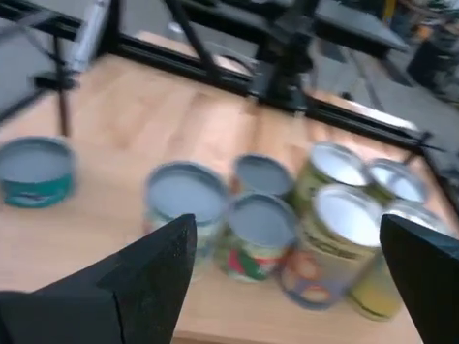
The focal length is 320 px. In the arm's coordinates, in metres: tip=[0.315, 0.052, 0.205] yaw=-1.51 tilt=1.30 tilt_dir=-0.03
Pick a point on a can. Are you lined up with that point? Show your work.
Can: pixel (32, 160)
Where the gripper would land, going straight down: below the image
Gap right in the image ≈ -0.184 m
Gap up in the image ≈ 0.155 m
Image right, in the arm's axes = (cos(yaw), sin(yaw)) = (cos(-1.51), sin(-1.51)) = (0.061, -0.998)
Image up, in the arm's axes = (-sin(yaw), cos(yaw)) = (0.998, 0.061)
Move = gap right * image right + gap up * image up = -0.184 * (0.061, -0.998) + 0.155 * (0.998, 0.061) = (0.143, 0.193) m
Target = tip + move = (0.315, 0.052) + (0.143, 0.193) = (0.458, 0.245) m
Length of the move = sqrt(0.143^2 + 0.193^2) = 0.240 m
Lined up (within 0.02 m)? 0.240 >= 0.02, so no
